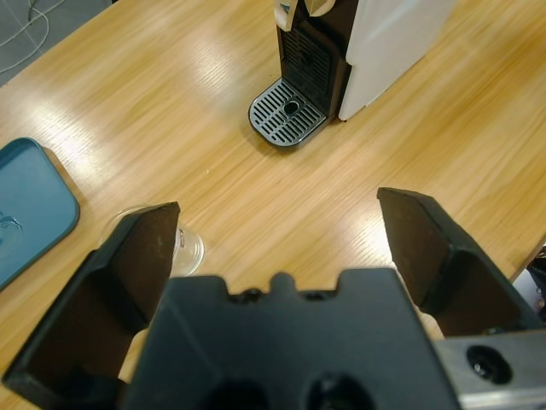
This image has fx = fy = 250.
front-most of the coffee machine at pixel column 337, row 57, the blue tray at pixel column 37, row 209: the coffee machine
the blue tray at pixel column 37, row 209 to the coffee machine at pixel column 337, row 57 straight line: 40 cm
